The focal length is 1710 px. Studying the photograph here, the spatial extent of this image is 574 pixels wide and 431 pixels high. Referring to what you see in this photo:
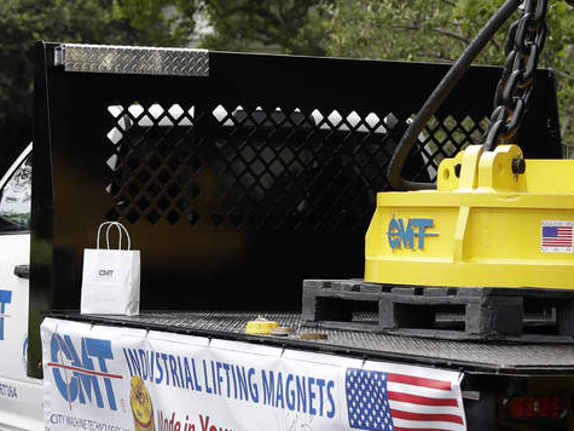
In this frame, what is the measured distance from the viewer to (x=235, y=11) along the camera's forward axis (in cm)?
3385

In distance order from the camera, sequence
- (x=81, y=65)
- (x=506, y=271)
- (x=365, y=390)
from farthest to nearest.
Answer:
(x=81, y=65) > (x=506, y=271) > (x=365, y=390)

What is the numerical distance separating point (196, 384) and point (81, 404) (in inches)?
45.2

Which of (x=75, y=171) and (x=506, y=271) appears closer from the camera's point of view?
(x=506, y=271)

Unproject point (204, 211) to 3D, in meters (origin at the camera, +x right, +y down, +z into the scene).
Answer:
(-0.37, -0.02, 7.72)

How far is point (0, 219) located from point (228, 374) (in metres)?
3.19

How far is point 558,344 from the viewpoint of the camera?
5.45 meters

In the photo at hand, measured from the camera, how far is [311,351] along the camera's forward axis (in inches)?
208

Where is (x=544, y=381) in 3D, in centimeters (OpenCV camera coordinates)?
(69, 44, 457)

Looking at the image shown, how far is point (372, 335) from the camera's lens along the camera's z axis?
5997 mm

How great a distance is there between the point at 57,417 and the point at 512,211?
2.27 metres

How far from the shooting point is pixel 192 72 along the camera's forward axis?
761 centimetres

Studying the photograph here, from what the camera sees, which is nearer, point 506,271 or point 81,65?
point 506,271

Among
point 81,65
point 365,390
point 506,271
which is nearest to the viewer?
point 365,390

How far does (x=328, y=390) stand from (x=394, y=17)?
1716 centimetres

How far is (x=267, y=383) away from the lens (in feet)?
17.8

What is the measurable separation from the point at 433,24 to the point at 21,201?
1138cm

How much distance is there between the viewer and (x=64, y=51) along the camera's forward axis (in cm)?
724

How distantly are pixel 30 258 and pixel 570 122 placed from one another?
32.1 feet

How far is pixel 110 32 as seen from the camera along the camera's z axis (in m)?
43.1

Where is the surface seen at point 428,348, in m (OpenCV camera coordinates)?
(0.43, 0.40, 5.22)

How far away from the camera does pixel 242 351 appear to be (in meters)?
5.57

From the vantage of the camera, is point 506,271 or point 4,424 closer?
point 506,271
